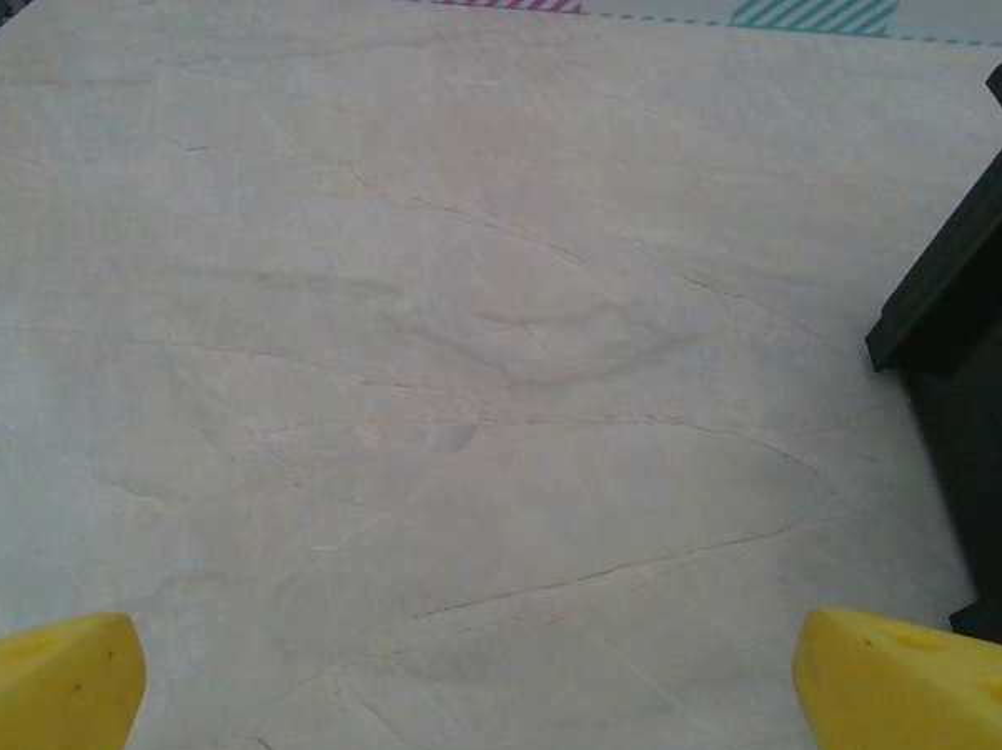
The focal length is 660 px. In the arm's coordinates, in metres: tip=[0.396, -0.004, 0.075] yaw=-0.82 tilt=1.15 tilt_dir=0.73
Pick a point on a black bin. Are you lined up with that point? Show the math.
Black bin: pixel (954, 316)
Where the gripper would land if it went straight down: (451, 744)
Error right in the image ≈ 0.135 m
Error up in the image ≈ 0.098 m
Image right, in the arm's axes = (cos(yaw), sin(yaw)) = (cos(-0.82), sin(-0.82)) = (0.682, -0.731)
Image up, in the arm's axes = (-sin(yaw), cos(yaw)) = (0.731, 0.682)
Move = error right × image right + error up × image up = 0.135 × (0.682, -0.731) + 0.098 × (0.731, 0.682) = (0.164, -0.032) m
Target = tip + move = (0.396, -0.004) + (0.164, -0.032) = (0.560, -0.036) m
Distance to move = √(0.164² + (-0.032)²) = 0.167 m
Lined up (within 0.02 m)? 0.167 ≥ 0.02, so no
